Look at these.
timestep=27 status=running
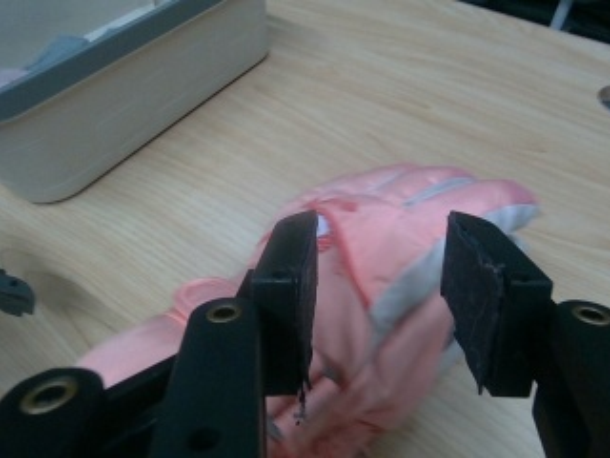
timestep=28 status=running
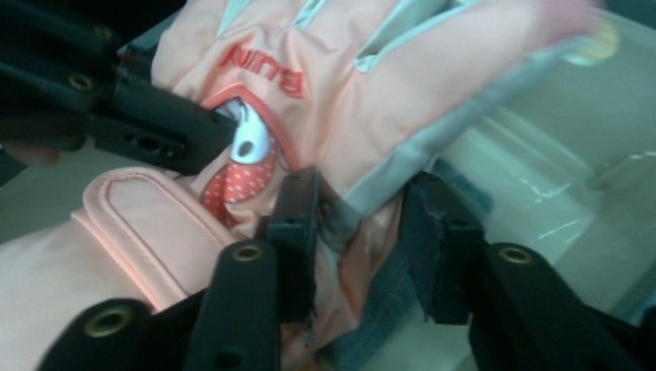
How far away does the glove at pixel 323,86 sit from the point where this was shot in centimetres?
9.4
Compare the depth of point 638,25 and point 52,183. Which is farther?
point 52,183
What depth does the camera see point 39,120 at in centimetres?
9.1
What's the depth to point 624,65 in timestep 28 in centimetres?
14.0
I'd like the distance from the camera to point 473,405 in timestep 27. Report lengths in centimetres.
20.1
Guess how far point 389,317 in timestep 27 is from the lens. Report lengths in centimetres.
15.4
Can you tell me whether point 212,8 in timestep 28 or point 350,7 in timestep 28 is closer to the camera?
point 350,7 in timestep 28
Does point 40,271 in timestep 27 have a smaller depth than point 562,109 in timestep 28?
no
